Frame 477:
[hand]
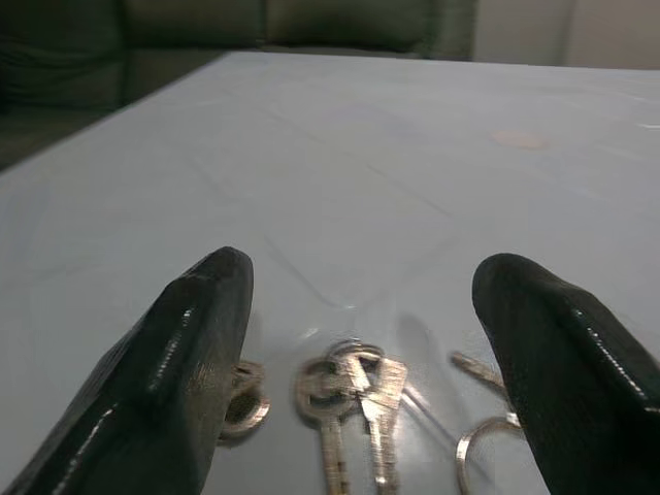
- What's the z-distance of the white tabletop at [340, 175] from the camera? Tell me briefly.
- Close to 0.288 meters.
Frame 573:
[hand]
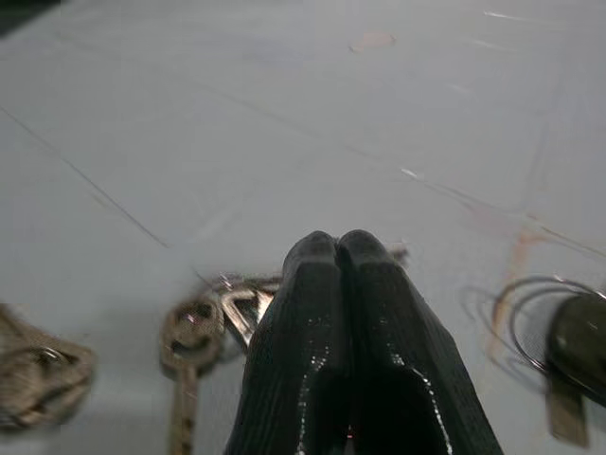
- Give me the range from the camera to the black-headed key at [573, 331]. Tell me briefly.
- 0.108 meters.
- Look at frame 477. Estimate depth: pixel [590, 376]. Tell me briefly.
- About 0.062 meters from the camera.
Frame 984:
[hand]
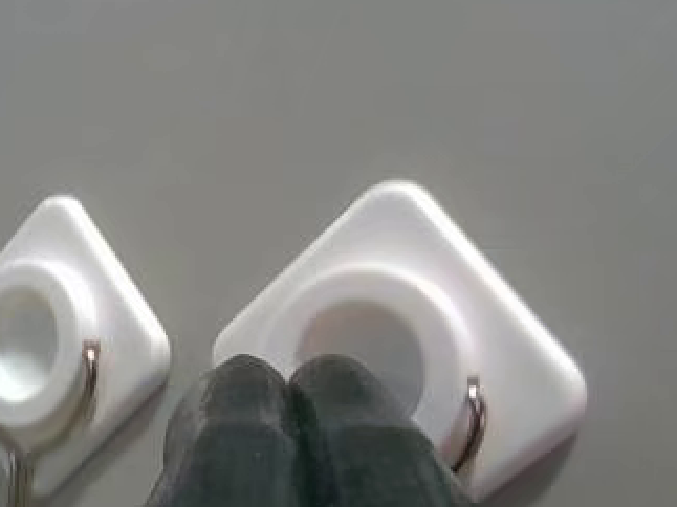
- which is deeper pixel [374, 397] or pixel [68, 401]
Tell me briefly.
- Pixel [68, 401] is farther.
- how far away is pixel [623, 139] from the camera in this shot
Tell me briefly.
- 0.111 meters, roughly.
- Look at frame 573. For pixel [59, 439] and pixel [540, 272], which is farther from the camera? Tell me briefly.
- Pixel [540, 272] lies farther out.
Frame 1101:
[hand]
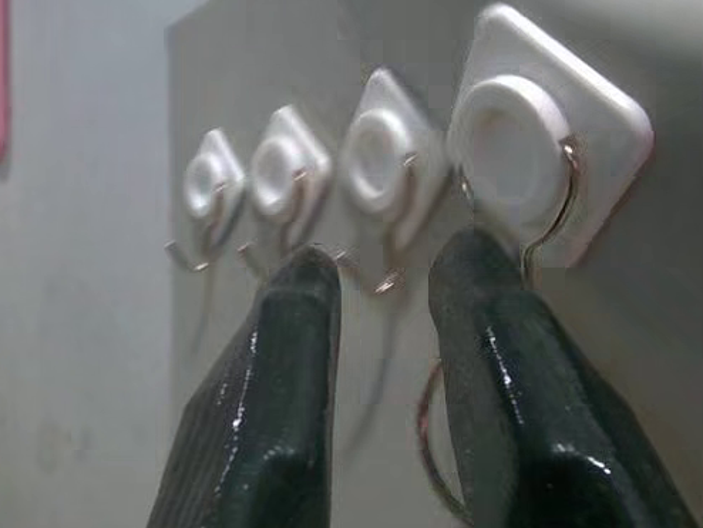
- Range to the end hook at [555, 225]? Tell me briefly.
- 0.122 meters.
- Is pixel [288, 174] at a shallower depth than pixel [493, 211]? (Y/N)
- N.
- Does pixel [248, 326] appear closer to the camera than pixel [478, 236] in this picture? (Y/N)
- Y.
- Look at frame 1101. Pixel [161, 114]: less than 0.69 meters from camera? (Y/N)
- Y.
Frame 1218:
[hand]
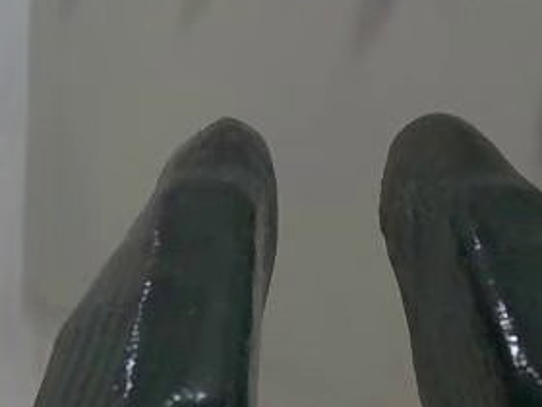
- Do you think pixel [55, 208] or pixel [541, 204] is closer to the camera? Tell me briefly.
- Looks like pixel [541, 204].
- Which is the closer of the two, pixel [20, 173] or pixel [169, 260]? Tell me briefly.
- Pixel [169, 260].
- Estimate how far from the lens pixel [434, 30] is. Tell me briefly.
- Roughly 0.168 meters.
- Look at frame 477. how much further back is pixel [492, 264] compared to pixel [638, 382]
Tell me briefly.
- Depth difference is 0.041 meters.
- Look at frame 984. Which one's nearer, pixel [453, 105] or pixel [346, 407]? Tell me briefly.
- Pixel [346, 407] is closer.
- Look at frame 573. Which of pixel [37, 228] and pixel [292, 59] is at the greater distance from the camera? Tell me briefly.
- Pixel [292, 59], I'd say.
